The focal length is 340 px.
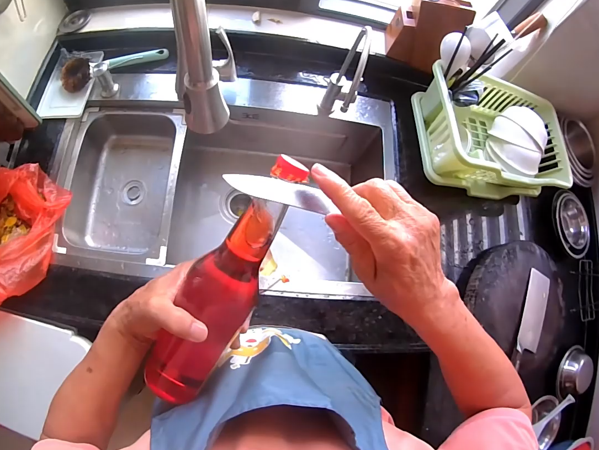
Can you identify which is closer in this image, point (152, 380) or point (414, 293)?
point (414, 293)

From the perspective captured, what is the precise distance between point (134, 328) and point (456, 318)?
32.1 centimetres

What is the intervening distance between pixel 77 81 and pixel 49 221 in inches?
12.74

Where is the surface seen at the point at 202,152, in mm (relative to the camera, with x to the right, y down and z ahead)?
(-261, -197, 878)

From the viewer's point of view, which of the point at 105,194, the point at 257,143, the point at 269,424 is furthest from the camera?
the point at 257,143

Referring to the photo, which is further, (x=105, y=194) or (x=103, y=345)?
(x=105, y=194)

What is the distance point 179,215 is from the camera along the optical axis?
36.11 inches

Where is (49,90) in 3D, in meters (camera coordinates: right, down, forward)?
(-0.606, -0.333, 0.614)

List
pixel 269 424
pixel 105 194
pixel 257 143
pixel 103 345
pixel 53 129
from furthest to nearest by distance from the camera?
pixel 257 143 → pixel 105 194 → pixel 53 129 → pixel 103 345 → pixel 269 424

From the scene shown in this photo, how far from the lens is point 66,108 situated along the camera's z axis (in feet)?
1.989

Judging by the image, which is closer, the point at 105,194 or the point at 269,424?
the point at 269,424

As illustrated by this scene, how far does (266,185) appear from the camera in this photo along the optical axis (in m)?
0.253

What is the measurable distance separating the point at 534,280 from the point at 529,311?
0.079 m

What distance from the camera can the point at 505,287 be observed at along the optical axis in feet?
2.124

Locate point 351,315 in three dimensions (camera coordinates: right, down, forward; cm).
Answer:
(9.9, 17.1, 62.3)

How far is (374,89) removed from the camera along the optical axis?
769 millimetres

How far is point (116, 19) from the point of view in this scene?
624 mm

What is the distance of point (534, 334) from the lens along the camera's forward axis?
2.084 feet

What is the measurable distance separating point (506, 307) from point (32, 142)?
1167 mm

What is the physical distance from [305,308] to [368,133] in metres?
0.423

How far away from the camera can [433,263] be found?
0.918 feet

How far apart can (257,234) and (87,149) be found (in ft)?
2.250

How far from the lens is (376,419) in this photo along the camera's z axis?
277 mm
